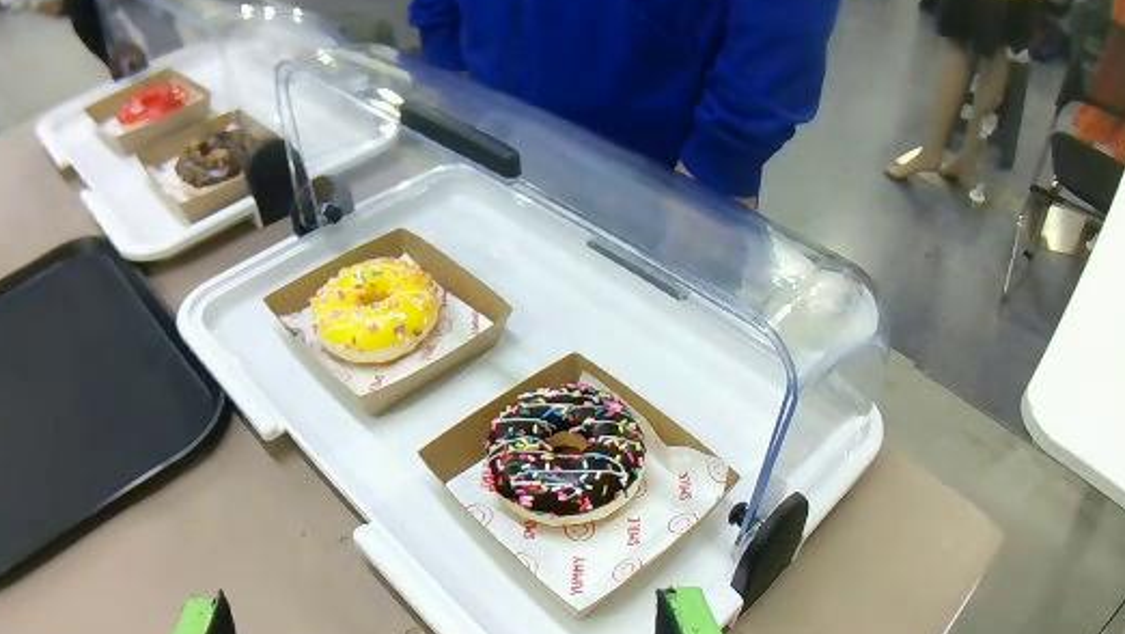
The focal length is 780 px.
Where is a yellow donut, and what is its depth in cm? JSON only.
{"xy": [376, 309], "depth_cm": 54.1}
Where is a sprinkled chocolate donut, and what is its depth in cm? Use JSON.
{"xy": [567, 445], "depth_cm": 44.3}
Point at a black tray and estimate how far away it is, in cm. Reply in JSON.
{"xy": [50, 395], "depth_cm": 55.2}
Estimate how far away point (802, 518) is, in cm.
37.7
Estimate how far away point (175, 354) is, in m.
0.57
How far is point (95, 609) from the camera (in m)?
0.42
